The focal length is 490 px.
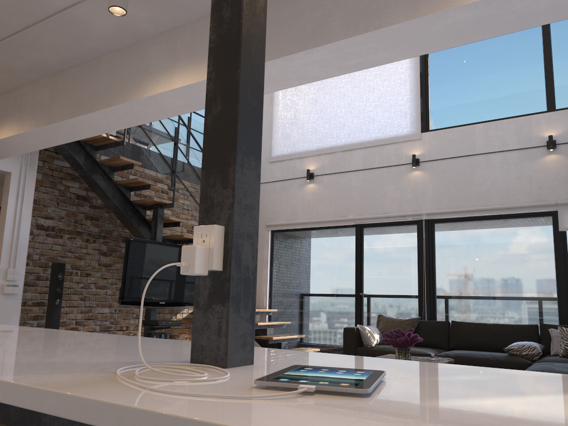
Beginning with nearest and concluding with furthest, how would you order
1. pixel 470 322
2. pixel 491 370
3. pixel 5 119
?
1. pixel 491 370
2. pixel 5 119
3. pixel 470 322

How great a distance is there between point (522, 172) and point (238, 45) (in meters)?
5.99

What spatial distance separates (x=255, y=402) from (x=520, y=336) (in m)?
5.62

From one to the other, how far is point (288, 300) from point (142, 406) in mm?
7332

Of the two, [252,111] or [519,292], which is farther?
[519,292]

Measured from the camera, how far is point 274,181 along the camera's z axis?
8.30 metres

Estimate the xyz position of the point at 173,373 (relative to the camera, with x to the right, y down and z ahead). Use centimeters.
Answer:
(-21, 29, 92)

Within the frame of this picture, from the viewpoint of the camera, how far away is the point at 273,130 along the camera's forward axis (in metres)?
8.48

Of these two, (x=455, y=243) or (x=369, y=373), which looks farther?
(x=455, y=243)

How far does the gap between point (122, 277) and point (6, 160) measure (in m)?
1.77

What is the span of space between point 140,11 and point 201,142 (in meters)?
4.98

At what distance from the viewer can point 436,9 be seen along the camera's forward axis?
2336mm

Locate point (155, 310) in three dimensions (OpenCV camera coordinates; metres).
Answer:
(-1.54, 1.08, 5.86)

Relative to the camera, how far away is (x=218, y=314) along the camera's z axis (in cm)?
103

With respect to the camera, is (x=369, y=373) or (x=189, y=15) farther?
(x=189, y=15)

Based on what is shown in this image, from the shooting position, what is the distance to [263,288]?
8.09 metres

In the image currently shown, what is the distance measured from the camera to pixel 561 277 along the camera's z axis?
231 inches

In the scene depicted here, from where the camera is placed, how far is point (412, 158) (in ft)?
22.7

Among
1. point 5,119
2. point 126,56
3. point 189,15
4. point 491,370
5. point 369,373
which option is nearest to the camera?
point 369,373

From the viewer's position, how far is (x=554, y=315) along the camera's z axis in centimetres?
587

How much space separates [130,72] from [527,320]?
5297 millimetres

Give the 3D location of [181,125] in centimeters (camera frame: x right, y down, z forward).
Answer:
(-162, -149, 774)

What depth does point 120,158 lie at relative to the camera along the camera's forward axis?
5474 millimetres
